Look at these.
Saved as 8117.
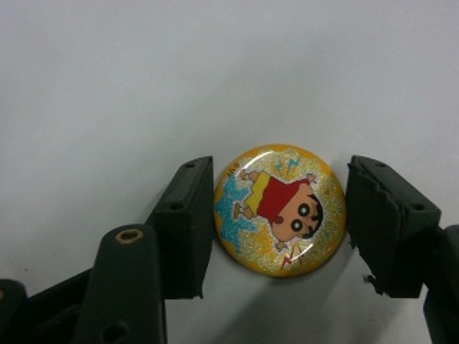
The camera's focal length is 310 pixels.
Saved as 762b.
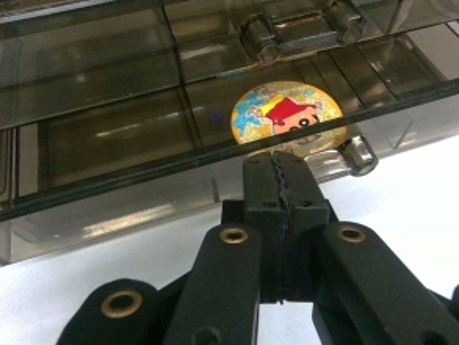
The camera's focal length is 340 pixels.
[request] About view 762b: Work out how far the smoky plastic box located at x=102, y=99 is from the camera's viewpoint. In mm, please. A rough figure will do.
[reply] 102 mm.
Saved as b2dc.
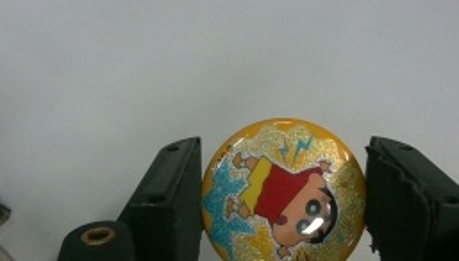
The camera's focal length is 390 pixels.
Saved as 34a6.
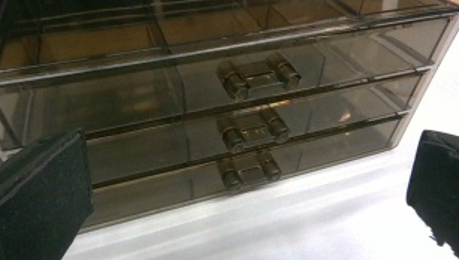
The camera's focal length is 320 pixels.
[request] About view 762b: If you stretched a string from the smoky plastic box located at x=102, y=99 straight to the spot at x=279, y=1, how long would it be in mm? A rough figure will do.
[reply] 58 mm.
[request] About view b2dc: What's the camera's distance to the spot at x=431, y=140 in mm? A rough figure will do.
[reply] 188 mm.
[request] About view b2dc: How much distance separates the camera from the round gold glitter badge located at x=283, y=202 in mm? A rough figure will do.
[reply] 87 mm.
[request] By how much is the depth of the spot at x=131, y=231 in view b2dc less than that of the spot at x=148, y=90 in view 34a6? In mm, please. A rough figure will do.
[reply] 73 mm.
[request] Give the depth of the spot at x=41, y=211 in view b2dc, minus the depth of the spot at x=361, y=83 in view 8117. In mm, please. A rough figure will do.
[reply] 44 mm.
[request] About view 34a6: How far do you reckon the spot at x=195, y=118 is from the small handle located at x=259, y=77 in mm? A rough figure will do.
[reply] 37 mm.
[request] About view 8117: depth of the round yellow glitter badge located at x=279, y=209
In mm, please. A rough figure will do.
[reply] 90 mm.
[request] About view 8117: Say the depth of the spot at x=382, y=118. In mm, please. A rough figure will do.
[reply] 114 mm.
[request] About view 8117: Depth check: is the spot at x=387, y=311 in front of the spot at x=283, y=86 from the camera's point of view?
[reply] Yep.
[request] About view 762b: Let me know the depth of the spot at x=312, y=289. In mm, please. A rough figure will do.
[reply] 77 mm.
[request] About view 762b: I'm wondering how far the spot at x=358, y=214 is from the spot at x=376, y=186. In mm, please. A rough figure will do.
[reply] 19 mm.
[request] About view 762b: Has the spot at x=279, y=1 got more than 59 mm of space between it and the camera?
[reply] Yep.
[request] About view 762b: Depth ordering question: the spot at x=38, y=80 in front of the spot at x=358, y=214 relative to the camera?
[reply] Yep.
